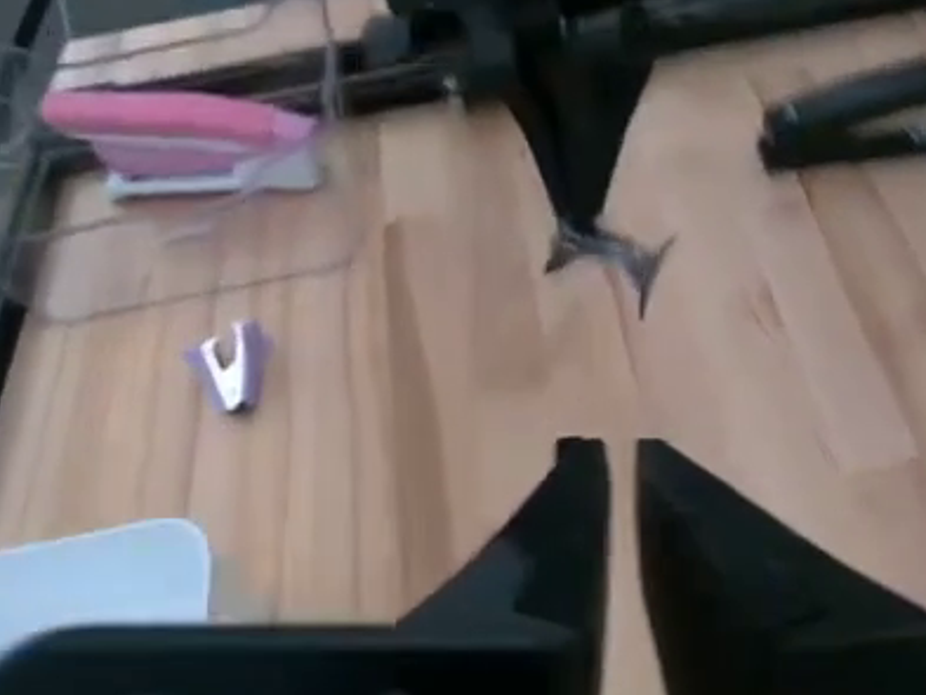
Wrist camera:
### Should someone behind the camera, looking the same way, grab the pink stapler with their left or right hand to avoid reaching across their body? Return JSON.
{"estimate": "left"}

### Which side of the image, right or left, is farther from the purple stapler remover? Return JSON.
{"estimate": "right"}

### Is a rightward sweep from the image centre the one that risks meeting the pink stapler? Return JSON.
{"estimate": "no"}

